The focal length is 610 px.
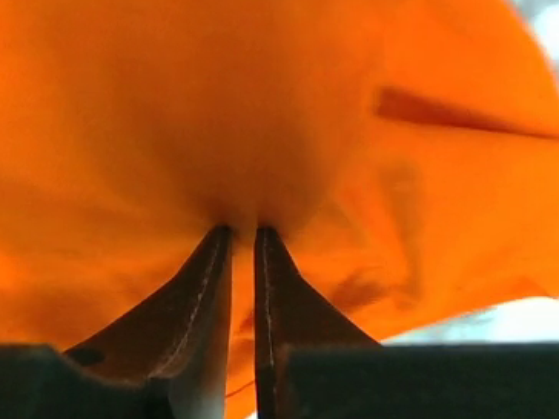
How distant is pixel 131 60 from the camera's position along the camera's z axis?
11.8cm

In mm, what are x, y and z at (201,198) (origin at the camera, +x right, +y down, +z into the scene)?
(-19, -3, 144)

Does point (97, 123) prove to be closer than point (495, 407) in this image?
No

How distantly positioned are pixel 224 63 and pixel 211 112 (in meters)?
0.01

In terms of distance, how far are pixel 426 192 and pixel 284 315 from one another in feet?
0.24

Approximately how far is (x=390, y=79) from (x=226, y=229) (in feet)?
0.17

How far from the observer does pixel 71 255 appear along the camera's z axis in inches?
5.65

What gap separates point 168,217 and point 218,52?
4.3cm

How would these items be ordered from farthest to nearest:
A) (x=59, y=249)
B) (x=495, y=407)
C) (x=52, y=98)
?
(x=59, y=249)
(x=52, y=98)
(x=495, y=407)

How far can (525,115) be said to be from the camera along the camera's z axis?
0.471ft

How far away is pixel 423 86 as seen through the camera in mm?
134

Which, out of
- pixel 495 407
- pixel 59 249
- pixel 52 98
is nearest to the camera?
pixel 495 407

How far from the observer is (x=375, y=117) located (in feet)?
0.45

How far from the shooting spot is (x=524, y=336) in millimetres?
222

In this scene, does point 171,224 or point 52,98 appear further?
point 171,224

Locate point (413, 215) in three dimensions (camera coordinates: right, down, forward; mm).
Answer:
(34, 1, 156)

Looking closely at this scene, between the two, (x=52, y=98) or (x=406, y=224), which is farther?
(x=406, y=224)

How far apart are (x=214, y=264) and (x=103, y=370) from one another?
0.05 meters

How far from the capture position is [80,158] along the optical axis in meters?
0.13

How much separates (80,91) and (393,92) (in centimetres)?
6.7

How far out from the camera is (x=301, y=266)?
6.41 inches

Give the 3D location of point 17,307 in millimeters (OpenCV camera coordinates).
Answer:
(-65, 24, 150)

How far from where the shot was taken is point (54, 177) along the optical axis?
0.13 m
